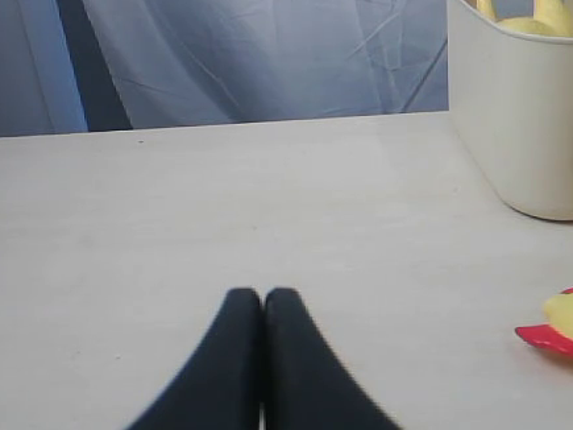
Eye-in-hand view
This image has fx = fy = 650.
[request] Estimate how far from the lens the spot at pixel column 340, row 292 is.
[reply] 46.1 cm.
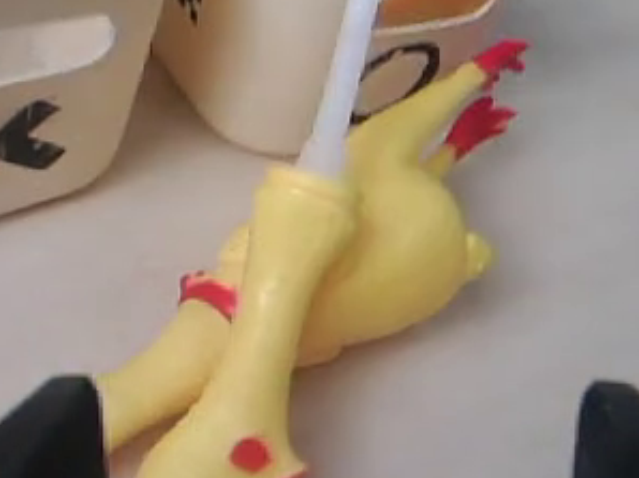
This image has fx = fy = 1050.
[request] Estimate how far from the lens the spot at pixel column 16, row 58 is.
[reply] 47.9 cm.
